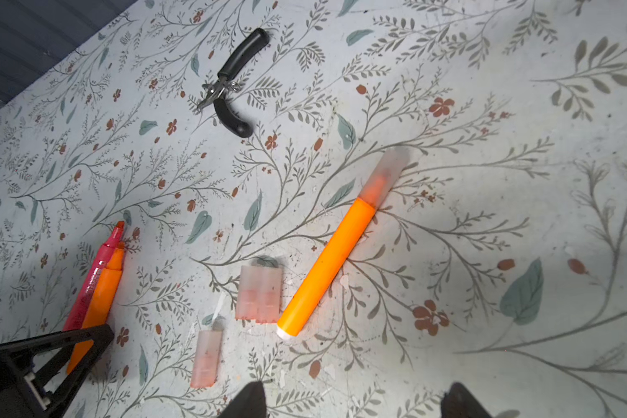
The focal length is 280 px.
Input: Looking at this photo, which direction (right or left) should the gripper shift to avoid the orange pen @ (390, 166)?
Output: left
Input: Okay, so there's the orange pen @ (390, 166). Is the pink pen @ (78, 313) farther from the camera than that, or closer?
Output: farther
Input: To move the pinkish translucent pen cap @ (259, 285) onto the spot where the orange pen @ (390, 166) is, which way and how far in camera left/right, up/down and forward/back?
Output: 0.089 m right; 0.074 m up; 0.016 m back
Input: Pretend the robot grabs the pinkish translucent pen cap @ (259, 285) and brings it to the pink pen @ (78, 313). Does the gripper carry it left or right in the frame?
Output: left
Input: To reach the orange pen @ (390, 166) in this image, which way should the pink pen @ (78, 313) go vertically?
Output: up
